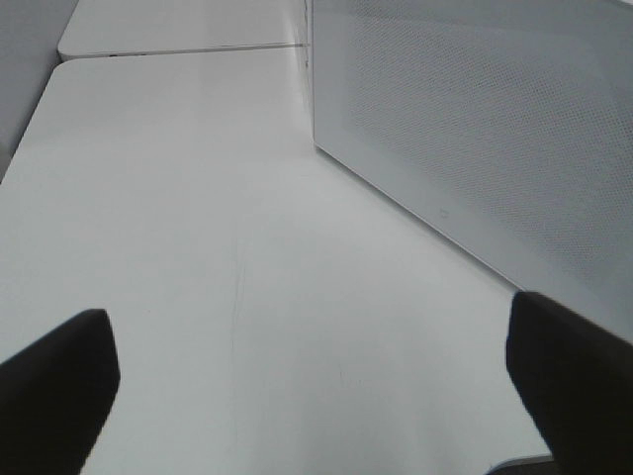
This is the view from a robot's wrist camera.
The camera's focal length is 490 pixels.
The camera is separated from the spot at pixel (34, 170) by 533 mm.
The range from the camera to the spot at pixel (160, 444) is 341 mm.
Along the camera's viewing axis, the spot at pixel (76, 227) is 478 mm out.
From where the picture was taken, the spot at pixel (505, 151) is about 349 mm away.
Along the camera's viewing axis, the spot at pixel (253, 345) is 388 mm out.
